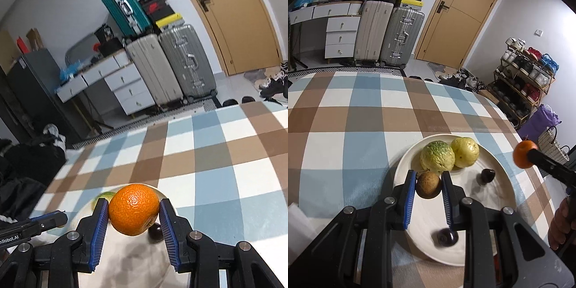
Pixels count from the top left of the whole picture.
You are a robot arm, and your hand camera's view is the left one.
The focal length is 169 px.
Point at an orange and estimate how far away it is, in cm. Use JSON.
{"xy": [134, 212], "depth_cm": 11.2}
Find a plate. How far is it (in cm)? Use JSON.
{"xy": [120, 280], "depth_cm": 17.8}
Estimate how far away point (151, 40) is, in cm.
116.7
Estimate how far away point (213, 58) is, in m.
1.51
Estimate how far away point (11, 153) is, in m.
0.68
